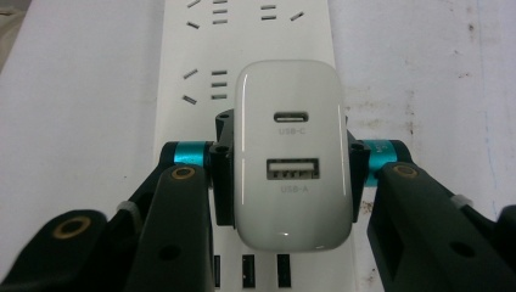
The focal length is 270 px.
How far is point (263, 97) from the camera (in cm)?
8.3
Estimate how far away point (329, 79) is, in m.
0.084
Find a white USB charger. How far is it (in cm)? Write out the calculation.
Position in the image: (290, 157)
Endpoints: (293, 61), (293, 252)
Span in the image = 252 - 61 = 191 px
True span ≈ 5.9 cm
Depth = focal length · true span / span in the image = 270 · 5.9 / 191 = 8.3 cm
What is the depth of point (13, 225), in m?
0.148
